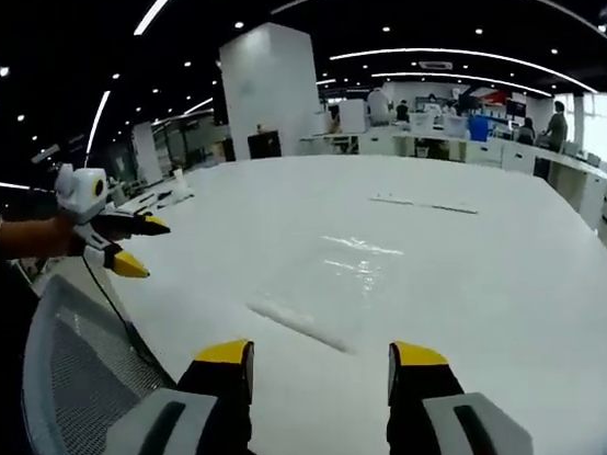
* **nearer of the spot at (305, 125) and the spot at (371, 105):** The spot at (305, 125)
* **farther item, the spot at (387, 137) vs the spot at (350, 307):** The spot at (387, 137)
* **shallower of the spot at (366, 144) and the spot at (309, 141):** The spot at (366, 144)
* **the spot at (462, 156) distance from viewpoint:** 6.6 feet
